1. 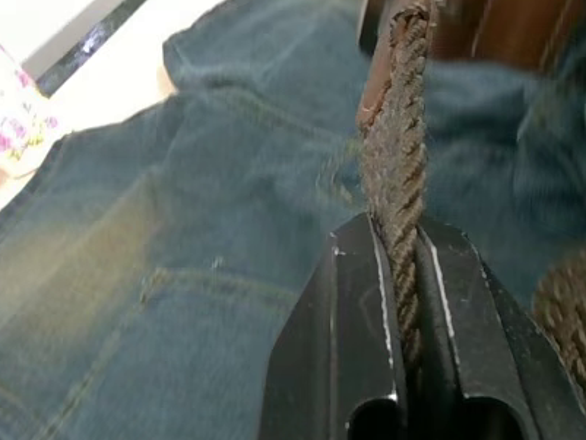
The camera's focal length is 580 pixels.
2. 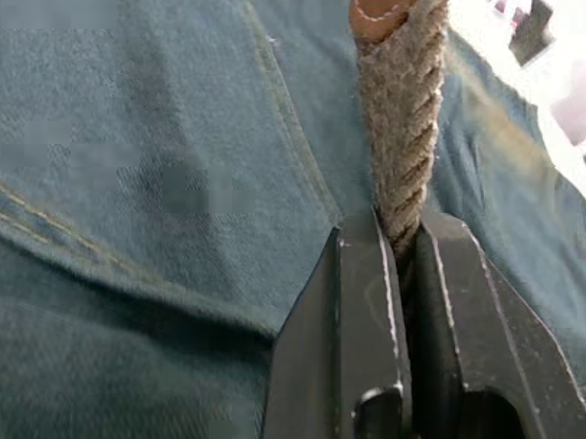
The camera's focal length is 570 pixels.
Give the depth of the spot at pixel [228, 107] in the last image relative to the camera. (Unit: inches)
About 7.9 inches.

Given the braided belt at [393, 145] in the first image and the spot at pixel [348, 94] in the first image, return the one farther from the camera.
The spot at pixel [348, 94] in the first image.

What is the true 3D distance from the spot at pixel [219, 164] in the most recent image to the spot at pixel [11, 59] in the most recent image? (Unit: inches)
About 2.5 inches.

